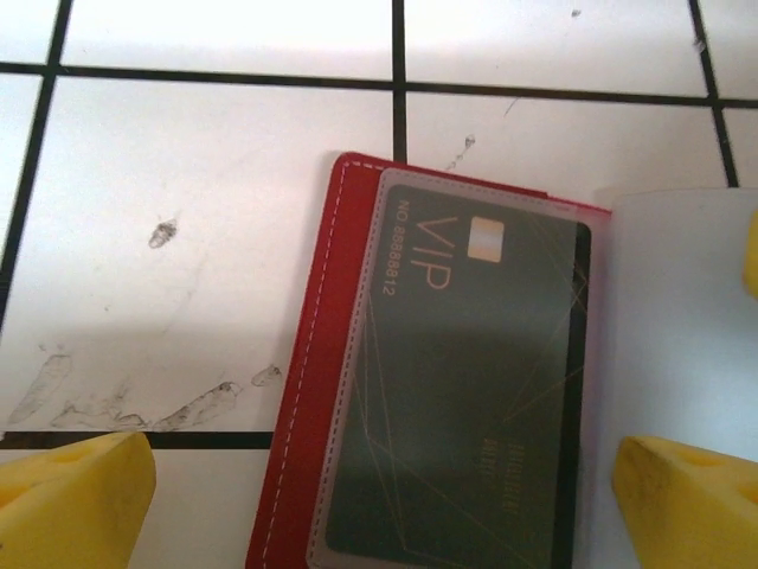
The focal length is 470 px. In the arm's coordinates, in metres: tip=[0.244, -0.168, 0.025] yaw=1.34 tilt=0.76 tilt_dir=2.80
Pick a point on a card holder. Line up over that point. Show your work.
Card holder: pixel (310, 392)
Where the gripper would land: (378, 455)
Error right in the image ~ -0.016 m
Error up in the image ~ 0.014 m
Image right, in the arm's axes = (cos(yaw), sin(yaw)) = (cos(1.34), sin(1.34)) = (0.229, 0.973)
Image up, in the arm's axes = (-sin(yaw), cos(yaw)) = (-0.973, 0.229)
Move = error right * image right + error up * image up = -0.016 * (0.229, 0.973) + 0.014 * (-0.973, 0.229) = (-0.017, -0.012) m
Goal = tip + move = (0.244, -0.168) + (-0.017, -0.012) = (0.227, -0.180) m
Length of the move = sqrt((-0.017)**2 + (-0.012)**2) = 0.021 m
Already lined up (within 0.02 m)? 0.021 >= 0.02, so no
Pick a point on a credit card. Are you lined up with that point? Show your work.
Credit card: pixel (474, 392)
Where the gripper would land: (378, 455)
Error right in the image ~ 0.023 m
Error up in the image ~ 0.014 m
Image right, in the arm's axes = (cos(yaw), sin(yaw)) = (cos(1.34), sin(1.34)) = (0.229, 0.973)
Image up, in the arm's axes = (-sin(yaw), cos(yaw)) = (-0.973, 0.229)
Move = error right * image right + error up * image up = 0.023 * (0.229, 0.973) + 0.014 * (-0.973, 0.229) = (-0.008, 0.026) m
Goal = tip + move = (0.244, -0.168) + (-0.008, 0.026) = (0.236, -0.142) m
Length of the move = sqrt((-0.008)**2 + 0.026**2) = 0.027 m
Lined up (within 0.02 m)? 0.027 >= 0.02, so no
